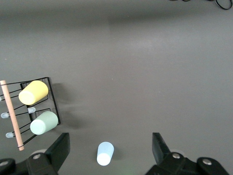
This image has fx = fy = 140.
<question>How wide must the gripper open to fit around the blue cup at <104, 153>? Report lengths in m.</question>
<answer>0.068 metres.</answer>
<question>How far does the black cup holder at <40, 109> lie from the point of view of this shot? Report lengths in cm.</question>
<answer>65.8 centimetres.</answer>
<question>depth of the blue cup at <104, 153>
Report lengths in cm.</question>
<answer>58.8 centimetres.</answer>
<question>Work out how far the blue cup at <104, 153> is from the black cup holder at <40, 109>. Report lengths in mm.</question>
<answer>363 millimetres.</answer>
